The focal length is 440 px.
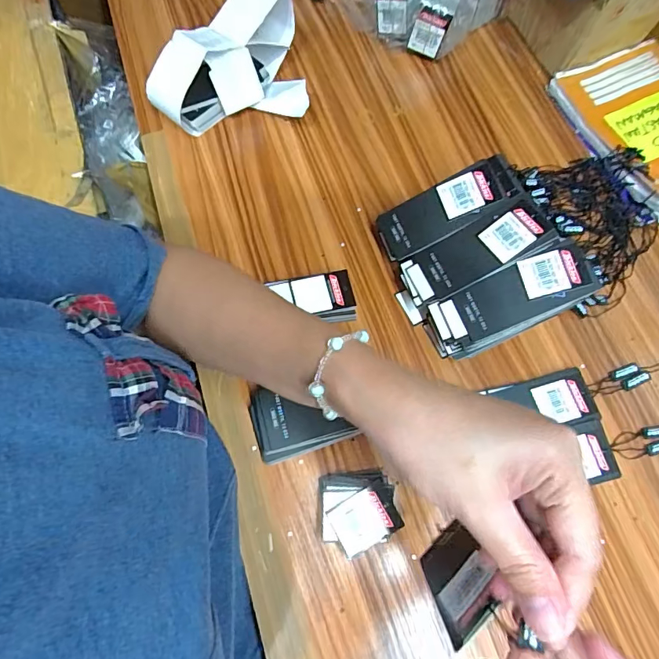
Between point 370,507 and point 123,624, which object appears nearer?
point 123,624

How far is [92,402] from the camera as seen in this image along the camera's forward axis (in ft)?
0.60

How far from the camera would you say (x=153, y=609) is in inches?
7.56

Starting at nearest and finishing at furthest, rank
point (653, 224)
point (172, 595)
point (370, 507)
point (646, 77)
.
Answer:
point (172, 595), point (370, 507), point (653, 224), point (646, 77)

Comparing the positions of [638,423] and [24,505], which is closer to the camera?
[24,505]

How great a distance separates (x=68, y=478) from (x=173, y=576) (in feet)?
0.24

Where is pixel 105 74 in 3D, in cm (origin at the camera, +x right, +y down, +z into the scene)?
(-30.2, -34.5, 58.7)

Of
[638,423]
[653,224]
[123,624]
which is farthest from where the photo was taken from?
[653,224]

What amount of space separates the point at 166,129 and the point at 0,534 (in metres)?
0.44

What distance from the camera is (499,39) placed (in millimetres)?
540

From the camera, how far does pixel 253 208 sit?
0.45 m

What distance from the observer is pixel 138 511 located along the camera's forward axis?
196 mm

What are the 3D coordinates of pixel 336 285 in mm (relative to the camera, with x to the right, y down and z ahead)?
(6, -41, 399)

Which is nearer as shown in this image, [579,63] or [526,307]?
[526,307]

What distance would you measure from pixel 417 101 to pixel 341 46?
0.392 feet

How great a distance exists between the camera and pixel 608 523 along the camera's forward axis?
1.176 ft

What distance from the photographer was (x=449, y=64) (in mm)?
523

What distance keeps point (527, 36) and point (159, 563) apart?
2.147 ft

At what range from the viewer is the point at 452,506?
176mm

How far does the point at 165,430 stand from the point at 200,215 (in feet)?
0.97

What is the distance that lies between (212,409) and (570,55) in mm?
539

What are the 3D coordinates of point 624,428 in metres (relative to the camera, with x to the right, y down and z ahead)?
(0.260, 0.087, 0.383)

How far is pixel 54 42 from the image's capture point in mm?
505
